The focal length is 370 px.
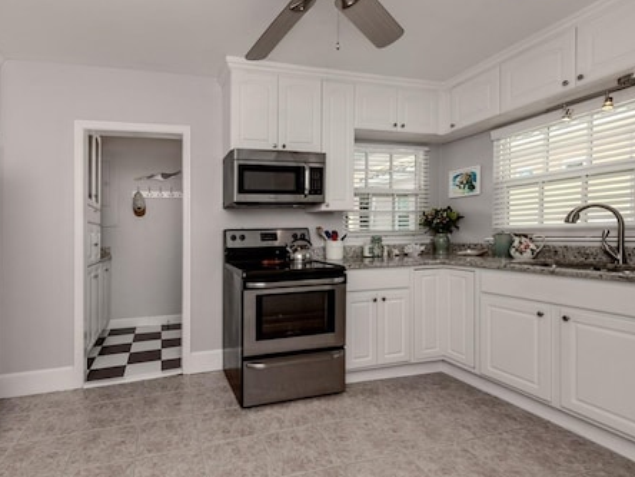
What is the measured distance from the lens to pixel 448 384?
294 centimetres

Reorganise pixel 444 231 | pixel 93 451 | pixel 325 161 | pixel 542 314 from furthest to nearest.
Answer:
pixel 444 231 > pixel 325 161 > pixel 542 314 > pixel 93 451

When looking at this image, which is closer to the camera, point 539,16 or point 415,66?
point 539,16

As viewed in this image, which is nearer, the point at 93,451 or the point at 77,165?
the point at 93,451

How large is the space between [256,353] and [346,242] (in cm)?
147

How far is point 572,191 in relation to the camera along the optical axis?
281cm

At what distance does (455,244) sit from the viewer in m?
3.72

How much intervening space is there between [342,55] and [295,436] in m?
2.58

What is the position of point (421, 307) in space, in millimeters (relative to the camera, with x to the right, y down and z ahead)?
(811, 544, 3023)

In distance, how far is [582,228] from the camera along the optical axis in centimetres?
270

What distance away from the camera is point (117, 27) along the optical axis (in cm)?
226

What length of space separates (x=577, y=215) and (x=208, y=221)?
8.56 ft

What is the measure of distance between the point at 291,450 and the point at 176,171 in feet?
11.9

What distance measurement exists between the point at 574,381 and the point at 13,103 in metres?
4.11

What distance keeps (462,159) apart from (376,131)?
0.98 m

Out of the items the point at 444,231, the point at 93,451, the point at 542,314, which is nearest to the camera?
the point at 93,451

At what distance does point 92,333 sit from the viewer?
3331 mm

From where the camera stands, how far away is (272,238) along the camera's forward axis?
316cm

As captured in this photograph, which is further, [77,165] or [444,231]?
[444,231]

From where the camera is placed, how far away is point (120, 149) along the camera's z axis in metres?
4.35

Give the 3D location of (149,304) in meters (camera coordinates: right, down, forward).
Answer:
(-2.14, 0.83, 4.55)

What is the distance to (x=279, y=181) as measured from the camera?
284cm

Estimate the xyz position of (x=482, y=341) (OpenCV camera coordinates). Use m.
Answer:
(1.16, 0.73, 2.74)
